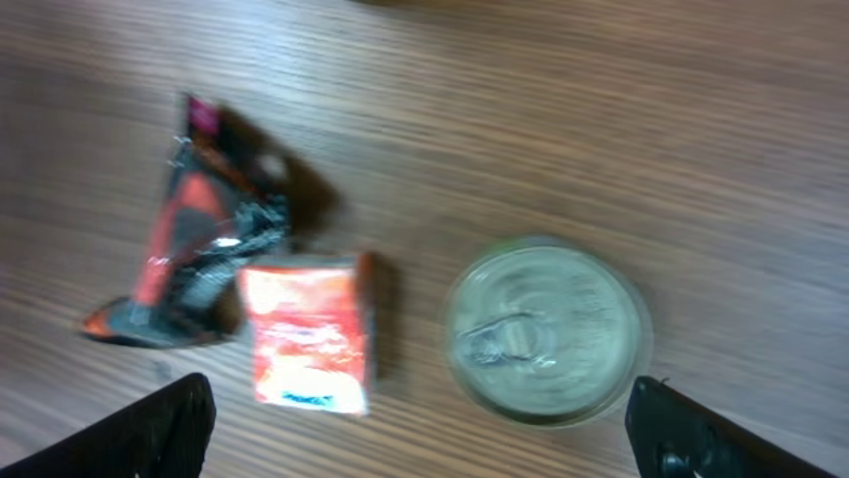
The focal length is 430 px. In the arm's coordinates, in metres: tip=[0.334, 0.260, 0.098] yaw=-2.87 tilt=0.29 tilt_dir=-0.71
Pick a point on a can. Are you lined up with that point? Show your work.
Can: at (547, 312)
Spot straight below the gripper: (460, 267)
Error right in the picture ≈ 0.040 m
Error up in the picture ≈ -0.020 m
Picture right, in the arm's axes = (cos(yaw), sin(yaw)) = (cos(-2.87), sin(-2.87)) = (-0.963, -0.268)
Picture up, in the arm's axes = (-sin(yaw), cos(yaw)) = (0.268, -0.963)
Move = error right × picture right + error up × picture up = 0.040 × (-0.963, -0.268) + (-0.020) × (0.268, -0.963) = (-0.044, 0.009) m
Goal = tip + move = (0.334, 0.260) + (-0.044, 0.009) = (0.290, 0.269) m
Distance to move = √((-0.044)² + 0.009²) = 0.045 m
Lined up (within 0.02 m)? 0.045 ≥ 0.02, so no
